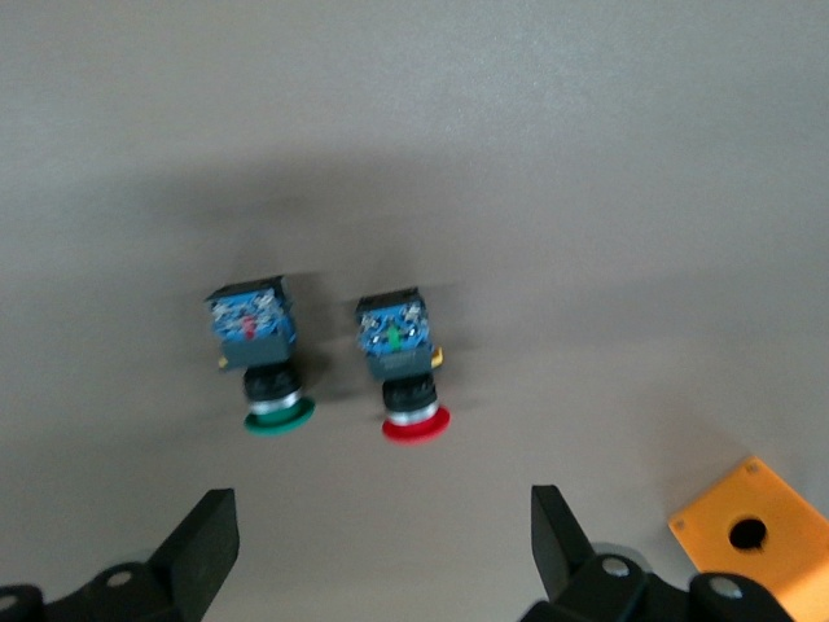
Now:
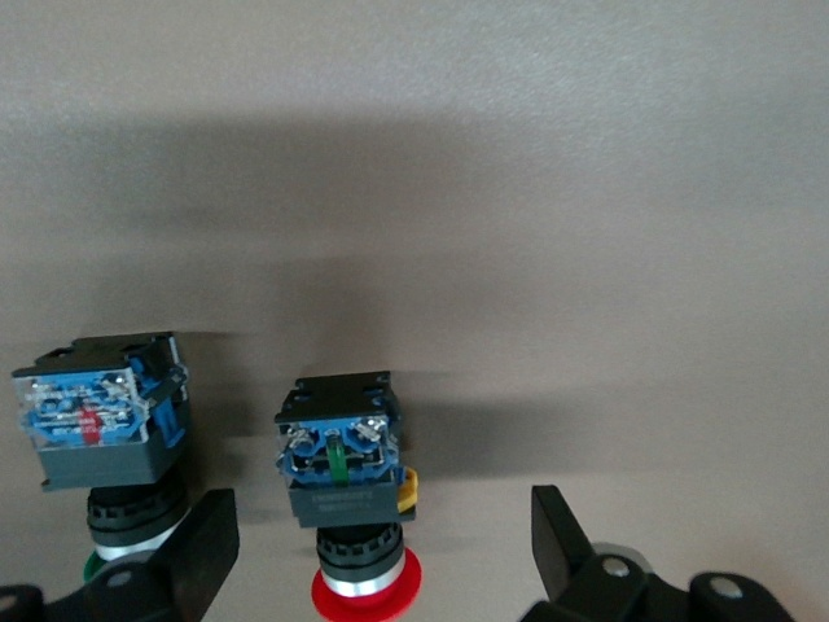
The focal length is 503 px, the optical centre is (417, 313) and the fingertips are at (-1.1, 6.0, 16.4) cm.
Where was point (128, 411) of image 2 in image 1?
[270, 316]
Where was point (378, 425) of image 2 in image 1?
[416, 310]
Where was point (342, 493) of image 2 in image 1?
[397, 355]
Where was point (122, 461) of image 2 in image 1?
[268, 348]
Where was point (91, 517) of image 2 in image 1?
[248, 386]
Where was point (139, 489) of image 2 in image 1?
[277, 365]
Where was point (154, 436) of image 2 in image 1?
[283, 332]
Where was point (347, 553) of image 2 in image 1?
[402, 395]
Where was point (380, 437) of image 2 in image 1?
[417, 318]
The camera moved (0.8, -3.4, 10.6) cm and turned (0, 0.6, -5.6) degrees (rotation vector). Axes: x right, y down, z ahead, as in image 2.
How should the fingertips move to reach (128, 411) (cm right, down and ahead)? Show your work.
Same point in image 1: (270, 316)
Lens distortion: small
With the camera's turn undone = (270, 316) rotated by (0, -0.6, 5.6) degrees = (265, 301)
Disparity in x = 265 − 128 = 137 px
Pixels from centre = 265 − 417 = -152 px
Depth = (focal length × move right − pixels from centre × move ahead) ÷ disparity = (503 × 0.8 − (-152) × 10.6) ÷ 137 = (402.4 − (-1611.2)) ÷ 137 = 2013.6 ÷ 137 = 14.7 cm
Right of the camera = (x − centre x) × depth ÷ focal length = (128 − 417) × 14.7 ÷ 503 = -8.4 cm
Down from the camera = (y − centre y) × depth ÷ focal length = (411 − 313) × 14.7 ÷ 503 = 2.9 cm
Offset = (right, down, depth) − fingertips = (-8.4, 2.9, 14.7) − (-1.1, 6.0, 16.4) = (-7.3, -3.1, -1.7) cm
Between the fingers? no
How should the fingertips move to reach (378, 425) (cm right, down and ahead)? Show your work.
Same point in image 1: (416, 310)
Lens distortion: small
With the camera's turn undone = (416, 310) rotated by (0, -0.6, 5.6) degrees = (411, 310)
Disparity in y = 310 − 425 = -115 px
Pixels from centre = 310 − 313 = -3 px
Depth = (focal length × move down − pixels from centre × move ahead) ÷ disparity = (503 × (-3.4) − (-3) × 10.6) ÷ (-115) = (-1710.2 − (-31.8)) ÷ (-115) = -1678.4 ÷ (-115) = 14.6 cm
Right of the camera = (x − centre x) × depth ÷ focal length = (378 − 417) × 14.6 ÷ 503 = -1.1 cm
Down from the camera = (y − centre y) × depth ÷ focal length = (425 − 313) × 14.6 ÷ 503 = 3.3 cm
Offset = (right, down, depth) − fingertips = (-1.1, 3.3, 14.6) − (-1.1, 6.0, 16.4) = (0.0, -2.7, -1.8) cm
Between the fingers? no
